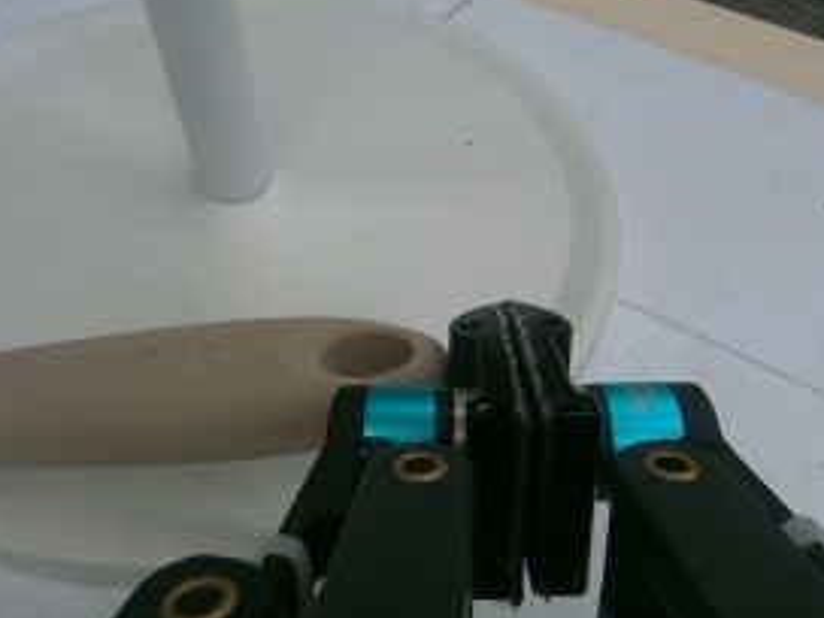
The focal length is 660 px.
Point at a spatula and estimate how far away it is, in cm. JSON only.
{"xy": [101, 389], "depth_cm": 11.8}
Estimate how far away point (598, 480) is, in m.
0.077
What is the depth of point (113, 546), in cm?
12.0
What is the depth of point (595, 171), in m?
0.190
